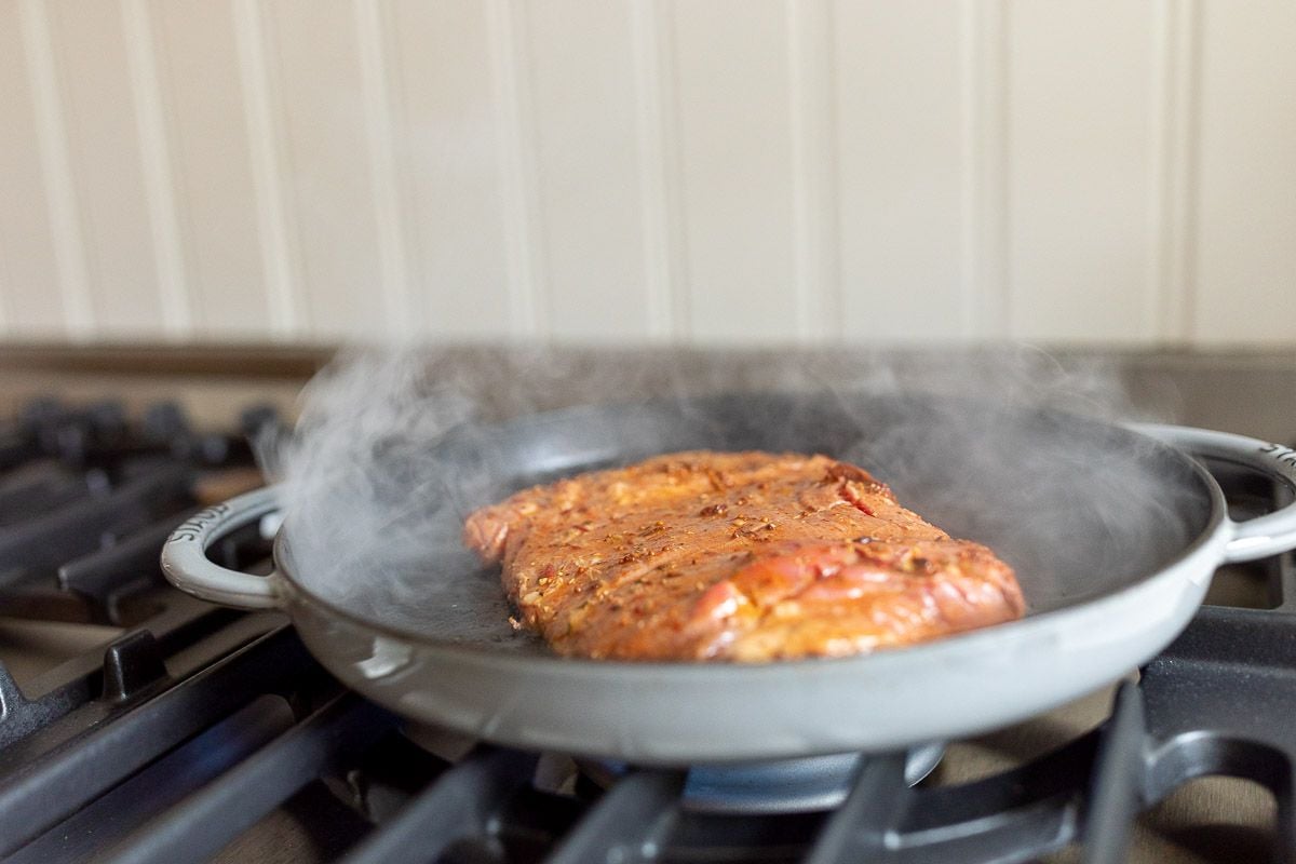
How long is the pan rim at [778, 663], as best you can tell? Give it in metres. Roughly 0.249 meters
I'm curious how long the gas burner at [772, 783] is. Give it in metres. Roughly 0.100 meters
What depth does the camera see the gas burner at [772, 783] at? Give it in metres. Roughly 0.487 meters
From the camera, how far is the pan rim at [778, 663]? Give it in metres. Roughly 0.420 meters
